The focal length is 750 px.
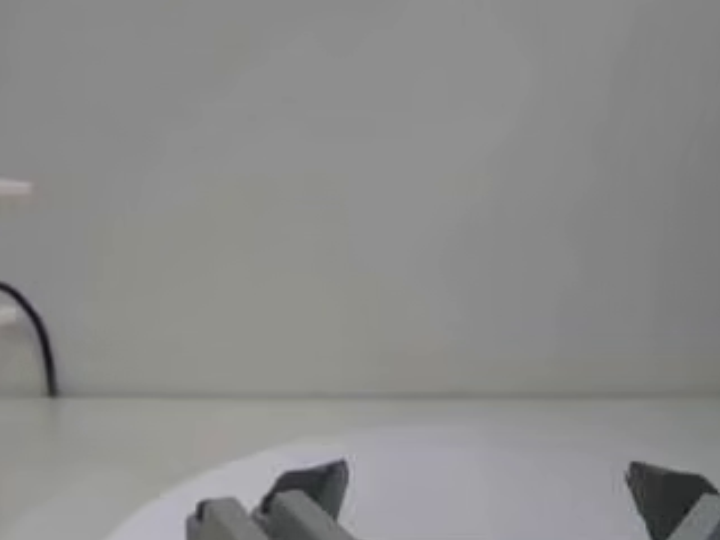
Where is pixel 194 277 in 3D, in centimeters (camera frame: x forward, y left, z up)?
(66.8, 14.0, -0.8)

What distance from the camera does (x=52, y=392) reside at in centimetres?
70.0

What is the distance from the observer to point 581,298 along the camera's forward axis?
624mm

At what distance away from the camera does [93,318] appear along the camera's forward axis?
68.6 centimetres

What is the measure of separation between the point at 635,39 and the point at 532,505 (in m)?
0.390

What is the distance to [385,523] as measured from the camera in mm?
398

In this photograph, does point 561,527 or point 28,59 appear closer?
point 561,527

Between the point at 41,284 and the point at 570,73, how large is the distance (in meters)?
0.487

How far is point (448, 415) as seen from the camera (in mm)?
605

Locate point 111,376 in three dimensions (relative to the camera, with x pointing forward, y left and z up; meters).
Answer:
(0.691, 0.218, -0.096)

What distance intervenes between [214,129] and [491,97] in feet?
0.760

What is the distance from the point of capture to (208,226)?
2.165ft

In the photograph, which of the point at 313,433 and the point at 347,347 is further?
the point at 347,347

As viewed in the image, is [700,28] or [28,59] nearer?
[700,28]

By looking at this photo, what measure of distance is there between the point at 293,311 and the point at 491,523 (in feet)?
1.029

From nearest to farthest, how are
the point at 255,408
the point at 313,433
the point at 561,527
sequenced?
the point at 561,527
the point at 313,433
the point at 255,408

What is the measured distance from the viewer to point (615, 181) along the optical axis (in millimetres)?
607

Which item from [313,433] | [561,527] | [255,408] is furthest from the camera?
[255,408]

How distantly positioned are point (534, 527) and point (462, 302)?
0.905ft

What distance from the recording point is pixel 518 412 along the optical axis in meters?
0.603

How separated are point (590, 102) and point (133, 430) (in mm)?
445

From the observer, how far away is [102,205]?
671mm

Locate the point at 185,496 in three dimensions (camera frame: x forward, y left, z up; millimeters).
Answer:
(383, 86, -114)
